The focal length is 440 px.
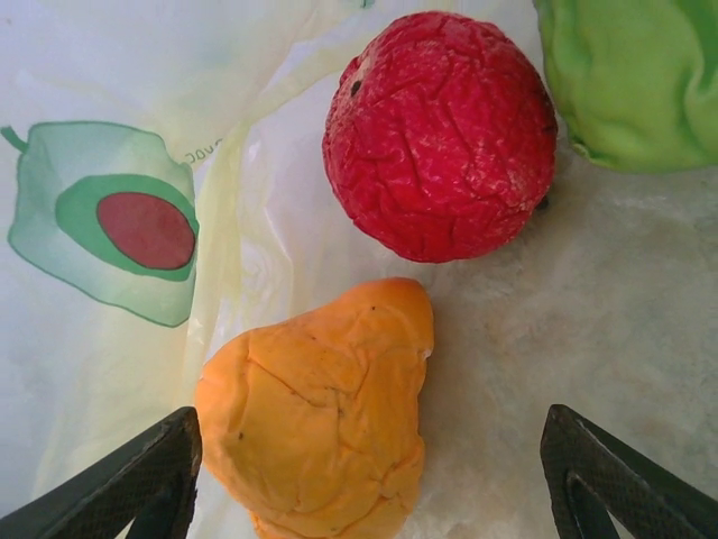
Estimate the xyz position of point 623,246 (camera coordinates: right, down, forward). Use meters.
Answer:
(0.070, -0.006, 0.118)

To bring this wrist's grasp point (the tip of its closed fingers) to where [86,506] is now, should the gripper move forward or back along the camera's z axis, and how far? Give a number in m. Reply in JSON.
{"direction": "back", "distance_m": 0.036}

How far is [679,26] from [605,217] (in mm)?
62

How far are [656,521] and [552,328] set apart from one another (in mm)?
69

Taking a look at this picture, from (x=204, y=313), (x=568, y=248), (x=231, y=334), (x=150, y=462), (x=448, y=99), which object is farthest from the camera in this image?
(x=204, y=313)

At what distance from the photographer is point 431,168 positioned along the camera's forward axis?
4.19 inches

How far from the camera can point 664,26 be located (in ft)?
0.23

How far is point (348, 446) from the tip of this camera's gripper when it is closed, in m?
0.02

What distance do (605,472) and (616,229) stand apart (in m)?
0.07

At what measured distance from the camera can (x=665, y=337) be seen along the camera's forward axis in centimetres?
10.5

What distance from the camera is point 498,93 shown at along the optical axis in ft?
0.34

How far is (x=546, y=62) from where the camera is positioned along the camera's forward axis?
0.10 m

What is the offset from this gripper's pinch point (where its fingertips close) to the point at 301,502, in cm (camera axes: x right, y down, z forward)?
(-1.7, 2.0, 0.8)

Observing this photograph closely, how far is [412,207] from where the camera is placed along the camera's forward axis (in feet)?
0.37

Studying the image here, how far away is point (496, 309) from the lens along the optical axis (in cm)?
13.7

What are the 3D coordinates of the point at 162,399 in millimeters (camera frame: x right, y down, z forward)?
(-122, 78, 264)

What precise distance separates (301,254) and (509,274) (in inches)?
4.28

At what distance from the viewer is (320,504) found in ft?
0.34

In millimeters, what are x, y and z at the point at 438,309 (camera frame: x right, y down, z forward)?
(26, 14, 152)

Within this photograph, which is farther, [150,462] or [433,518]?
[433,518]

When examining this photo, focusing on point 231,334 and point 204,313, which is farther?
point 204,313

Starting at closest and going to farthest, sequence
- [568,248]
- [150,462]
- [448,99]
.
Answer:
1. [150,462]
2. [448,99]
3. [568,248]

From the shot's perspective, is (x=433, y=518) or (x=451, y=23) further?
(x=433, y=518)

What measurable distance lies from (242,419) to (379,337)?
40mm

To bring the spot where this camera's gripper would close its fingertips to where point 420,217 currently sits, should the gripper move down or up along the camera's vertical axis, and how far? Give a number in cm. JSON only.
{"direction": "up", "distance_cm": 4.8}

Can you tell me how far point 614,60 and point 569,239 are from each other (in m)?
0.06

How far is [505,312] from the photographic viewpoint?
5.30 inches
